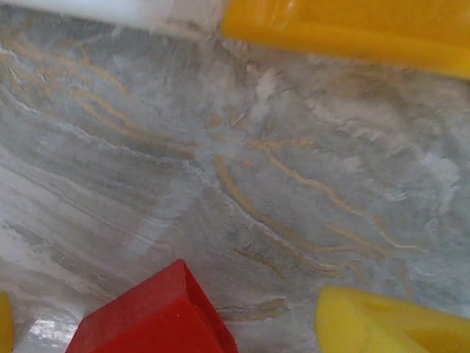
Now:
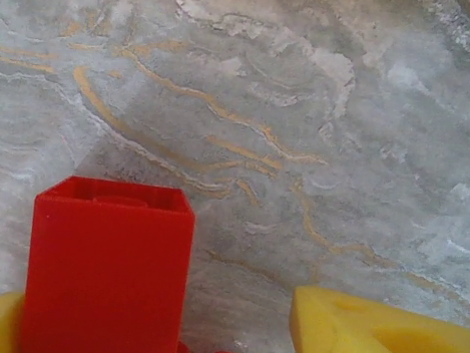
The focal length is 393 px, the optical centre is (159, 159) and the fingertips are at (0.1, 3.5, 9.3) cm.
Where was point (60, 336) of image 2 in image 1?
out of view
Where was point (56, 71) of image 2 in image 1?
[199, 158]
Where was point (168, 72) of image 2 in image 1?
[296, 165]
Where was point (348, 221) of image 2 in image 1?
[446, 306]
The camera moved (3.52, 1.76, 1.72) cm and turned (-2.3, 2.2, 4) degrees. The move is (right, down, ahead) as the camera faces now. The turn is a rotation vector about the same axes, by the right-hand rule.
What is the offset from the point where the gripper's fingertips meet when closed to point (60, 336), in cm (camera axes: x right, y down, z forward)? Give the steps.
In image 1: out of view, so can't triangulate
Depth ≈ 7.4 cm
Right of the camera = (x - centre x) * depth / focal length = (60 - 159) * 7.4 / 393 = -1.9 cm
Down from the camera = (y - centre y) * depth / focal length = (336 - 159) * 7.4 / 393 = 3.3 cm
From the fingertips = (right, down, depth) - fingertips = (-1.9, 3.3, 7.4) - (0.1, 3.5, 9.3) = (-2.0, -0.2, -1.9) cm
Between the fingers? maybe
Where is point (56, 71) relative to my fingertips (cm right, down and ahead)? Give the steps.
In image 1: (199, 158)
Lens distortion: small
With the camera's turn undone = (199, 158) rotated by (2.3, -2.2, -4) degrees = (183, 140)
Disparity in x = 183 - 56 = 127 px
Pixels from centre = 183 - 159 = 24 px
Depth = (focal length * move right - pixels from centre * move ahead) / disparity = (393 * 3.52 - 24 * 1.72) / 127 = (1383.36 - 41.28) / 127 = 1342.08 / 127 = 10.6 cm
Right of the camera = (x - centre x) * depth / focal length = (56 - 159) * 10.6 / 393 = -2.8 cm
Down from the camera = (y - centre y) * depth / focal length = (71 - 159) * 10.6 / 393 = -2.4 cm
From the fingertips = (right, down, depth) - fingertips = (-2.8, -2.4, 10.6) - (0.1, 3.5, 9.3) = (-2.9, -5.9, 1.3) cm
Between the fingers? no
